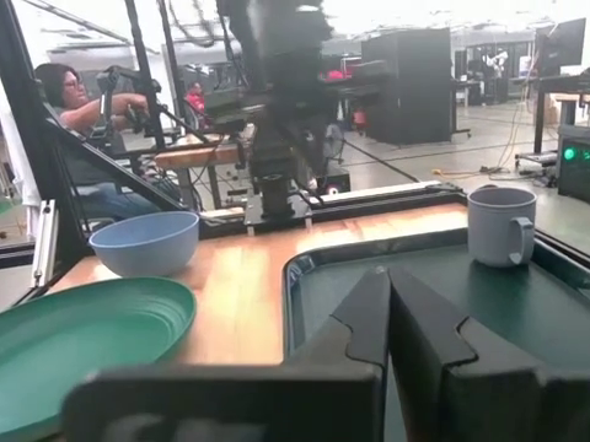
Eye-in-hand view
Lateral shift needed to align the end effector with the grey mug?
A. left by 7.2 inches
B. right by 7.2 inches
B
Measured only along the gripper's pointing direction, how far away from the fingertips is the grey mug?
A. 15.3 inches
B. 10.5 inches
A
